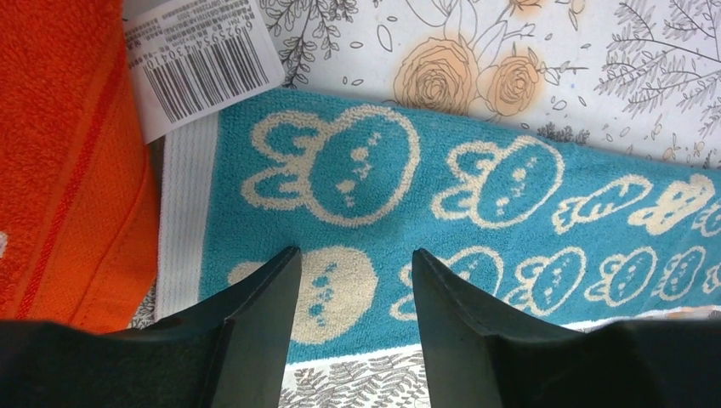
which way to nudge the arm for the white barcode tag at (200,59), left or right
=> left
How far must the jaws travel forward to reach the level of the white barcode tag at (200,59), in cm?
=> 2.2 centimeters
